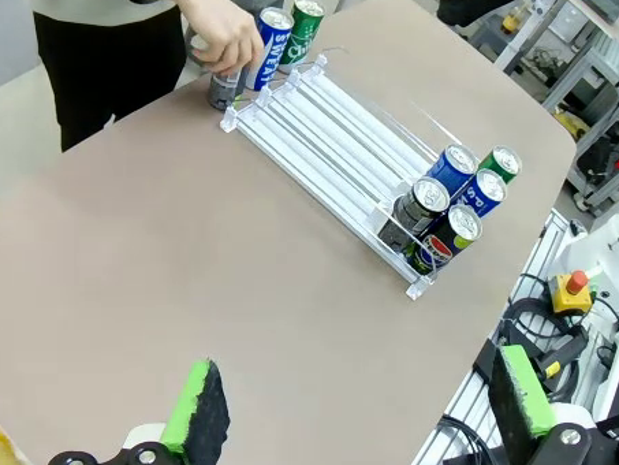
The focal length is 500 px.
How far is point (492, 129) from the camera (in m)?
0.959
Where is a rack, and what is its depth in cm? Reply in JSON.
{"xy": [351, 155], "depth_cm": 76.7}
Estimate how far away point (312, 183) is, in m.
0.705
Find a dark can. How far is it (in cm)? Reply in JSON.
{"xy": [424, 203], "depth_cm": 60.2}
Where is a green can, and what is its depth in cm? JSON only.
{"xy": [309, 11], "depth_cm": 73.0}
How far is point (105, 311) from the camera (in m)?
0.520
